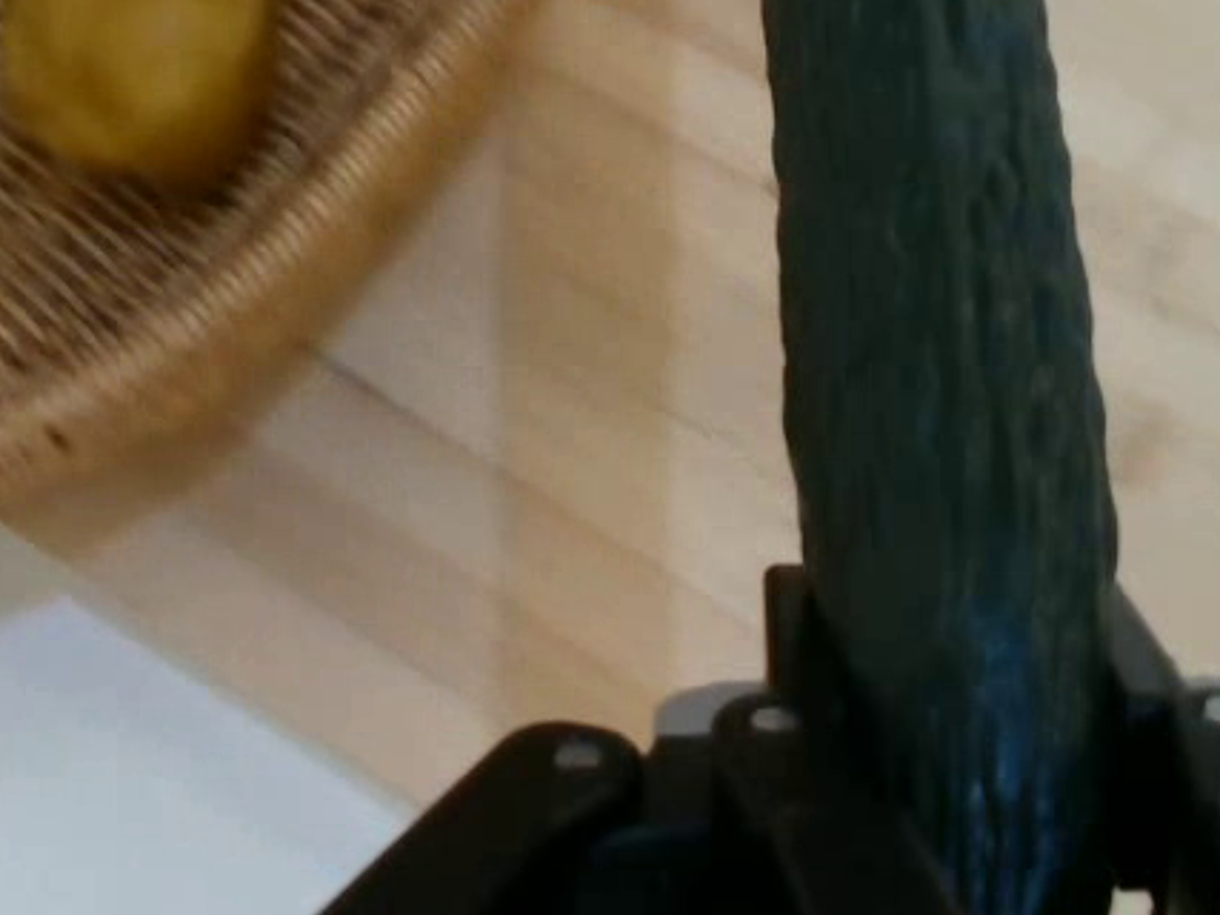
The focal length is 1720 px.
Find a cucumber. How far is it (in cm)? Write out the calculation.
Pixel: (935, 295)
Endpoints: (782, 321), (1086, 287)
Span in the image = sqrt((1086 - 782)**2 + (321 - 287)**2) = 306 px
Actual span ~ 2.6 cm
Distance from the camera = focal length * actual span / span in the image = 1720 * 2.6 / 306 = 14.6 cm
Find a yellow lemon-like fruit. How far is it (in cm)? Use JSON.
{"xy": [141, 15], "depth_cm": 35.7}
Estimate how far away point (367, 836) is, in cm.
36.4
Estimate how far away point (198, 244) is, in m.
0.392
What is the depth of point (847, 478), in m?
0.148
